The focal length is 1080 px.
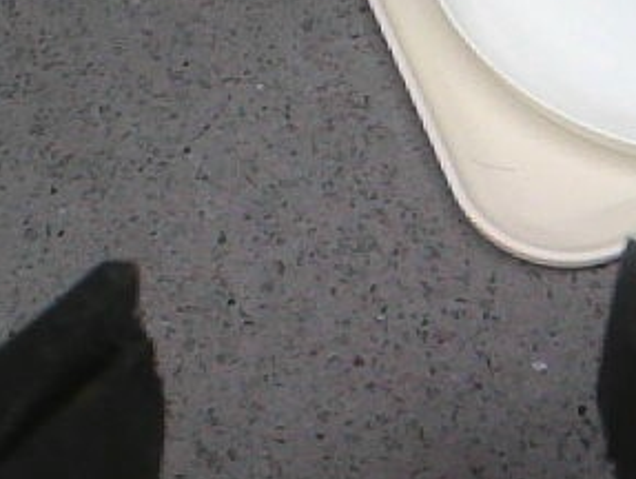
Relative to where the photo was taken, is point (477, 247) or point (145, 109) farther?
point (145, 109)

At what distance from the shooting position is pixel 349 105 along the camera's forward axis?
13.18 inches

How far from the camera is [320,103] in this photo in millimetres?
336

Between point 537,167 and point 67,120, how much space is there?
5.75 inches

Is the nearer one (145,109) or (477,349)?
(477,349)

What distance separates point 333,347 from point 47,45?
5.58 inches

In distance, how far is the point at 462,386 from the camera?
0.964 ft

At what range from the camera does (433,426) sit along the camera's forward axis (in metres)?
0.290

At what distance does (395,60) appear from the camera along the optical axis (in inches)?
13.39

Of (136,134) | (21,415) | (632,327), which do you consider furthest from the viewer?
(136,134)

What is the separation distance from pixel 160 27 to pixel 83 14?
1.09 inches

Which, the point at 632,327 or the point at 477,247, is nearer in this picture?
the point at 632,327

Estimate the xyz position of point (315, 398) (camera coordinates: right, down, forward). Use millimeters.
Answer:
(0, 41, 297)

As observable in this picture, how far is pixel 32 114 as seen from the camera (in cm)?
34.6

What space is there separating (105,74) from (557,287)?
0.157m

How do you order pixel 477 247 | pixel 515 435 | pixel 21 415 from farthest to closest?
1. pixel 477 247
2. pixel 515 435
3. pixel 21 415

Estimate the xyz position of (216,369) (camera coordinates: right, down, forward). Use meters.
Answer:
(-0.027, 0.034, 0.304)

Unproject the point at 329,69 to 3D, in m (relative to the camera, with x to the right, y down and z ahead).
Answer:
(0.003, -0.054, 0.342)

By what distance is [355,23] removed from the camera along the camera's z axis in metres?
0.349

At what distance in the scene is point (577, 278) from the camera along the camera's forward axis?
303 millimetres

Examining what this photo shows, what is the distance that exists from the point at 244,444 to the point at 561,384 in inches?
3.31

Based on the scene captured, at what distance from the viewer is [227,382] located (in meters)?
0.302

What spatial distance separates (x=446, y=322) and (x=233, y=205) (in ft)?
0.237
